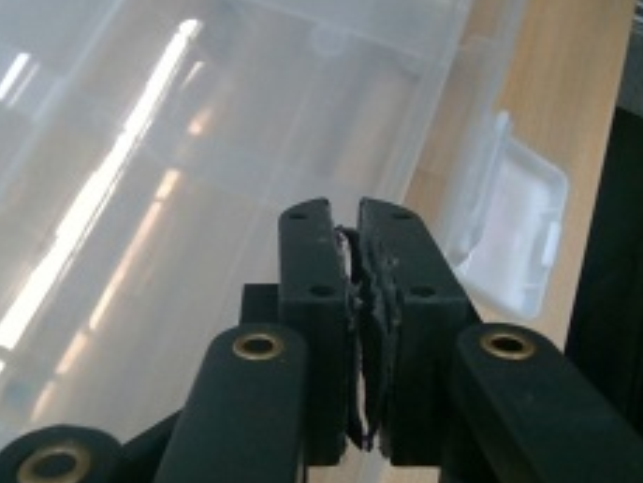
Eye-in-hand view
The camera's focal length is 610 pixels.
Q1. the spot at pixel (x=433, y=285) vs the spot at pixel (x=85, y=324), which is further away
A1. the spot at pixel (x=85, y=324)

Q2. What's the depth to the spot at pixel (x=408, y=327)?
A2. 83 mm

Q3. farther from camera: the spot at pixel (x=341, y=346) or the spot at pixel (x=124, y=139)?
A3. the spot at pixel (x=124, y=139)

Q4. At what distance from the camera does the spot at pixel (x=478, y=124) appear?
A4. 232 mm

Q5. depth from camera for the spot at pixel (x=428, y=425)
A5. 87 mm

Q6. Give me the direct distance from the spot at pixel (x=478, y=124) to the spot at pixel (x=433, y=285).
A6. 160 mm

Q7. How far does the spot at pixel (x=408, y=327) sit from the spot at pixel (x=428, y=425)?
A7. 16 mm

